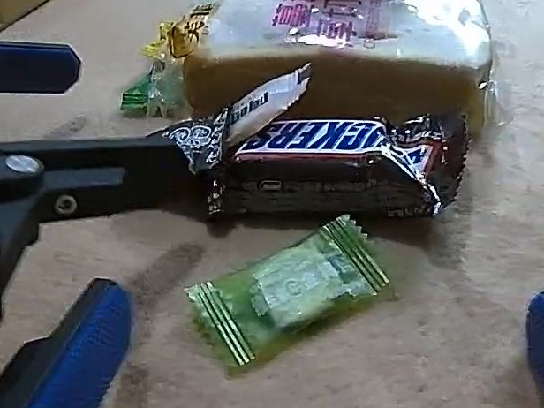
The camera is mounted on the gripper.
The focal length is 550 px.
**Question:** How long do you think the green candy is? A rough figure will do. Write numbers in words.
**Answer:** Five centimetres

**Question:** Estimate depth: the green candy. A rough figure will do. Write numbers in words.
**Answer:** Thirteen centimetres

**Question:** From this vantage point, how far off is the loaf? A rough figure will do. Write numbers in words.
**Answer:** Eighteen centimetres

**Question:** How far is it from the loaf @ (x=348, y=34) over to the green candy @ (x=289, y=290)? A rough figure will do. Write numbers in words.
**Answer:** Nine centimetres

